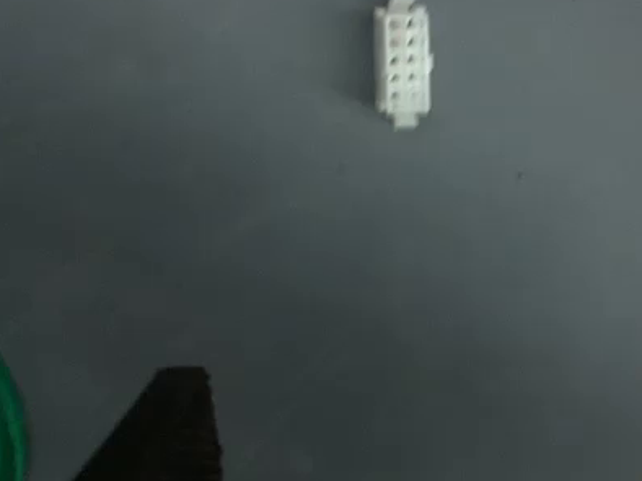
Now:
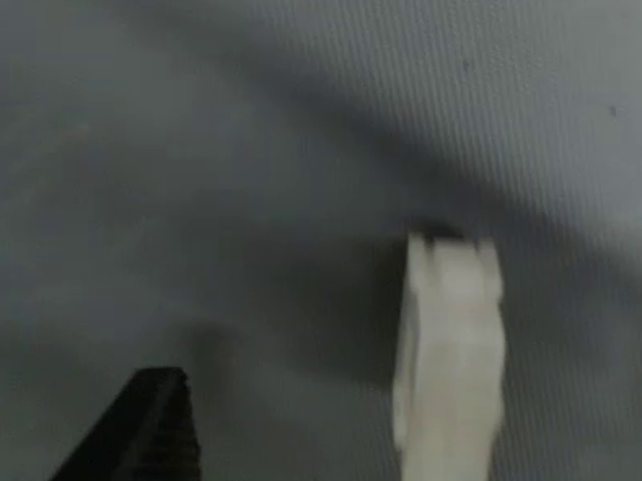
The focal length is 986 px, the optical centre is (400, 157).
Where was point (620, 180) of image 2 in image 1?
out of view
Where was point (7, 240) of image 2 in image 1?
[164, 40]
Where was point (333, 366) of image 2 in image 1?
[348, 96]
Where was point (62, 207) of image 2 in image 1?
[193, 18]
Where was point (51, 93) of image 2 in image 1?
out of view
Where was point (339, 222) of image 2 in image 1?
[342, 10]
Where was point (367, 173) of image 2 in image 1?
out of view
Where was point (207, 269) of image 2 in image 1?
[274, 46]
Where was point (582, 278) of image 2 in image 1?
[475, 27]
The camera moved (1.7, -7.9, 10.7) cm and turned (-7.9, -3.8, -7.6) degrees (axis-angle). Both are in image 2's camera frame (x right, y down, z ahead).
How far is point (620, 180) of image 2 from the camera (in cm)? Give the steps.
Match in image 1: out of view, so can't triangulate
Estimated depth ≈ 13.0 cm
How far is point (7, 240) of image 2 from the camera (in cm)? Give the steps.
Match in image 1: (164, 40)
Lens distortion: small
Corrected for the turn = (164, 40) rotated by (7.9, 3.8, 7.6) degrees = (253, -125)
Disparity in y = -125 - 240 = -365 px
Pixels from centre = -125 - 157 = -282 px
Depth = (focal length * move down - pixels from centre * move ahead) / disparity = (986 * (-7.9) - (-282) * 10.7) / (-365) = (-7789.4 - (-3017.4)) / (-365) = -4772 / (-365) = 13.1 cm
